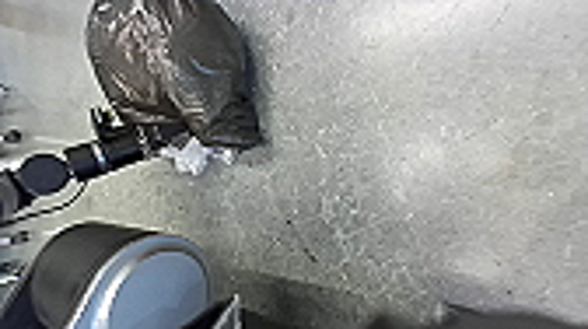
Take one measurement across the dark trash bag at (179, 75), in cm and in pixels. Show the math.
True size ≈ 24.5 cm
Edge pixels: (96, 75), (246, 75)
Size in the image = 246 - 96 = 150 px
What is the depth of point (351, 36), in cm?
44.9
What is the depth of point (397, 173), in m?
0.42
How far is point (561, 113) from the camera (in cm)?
31.5
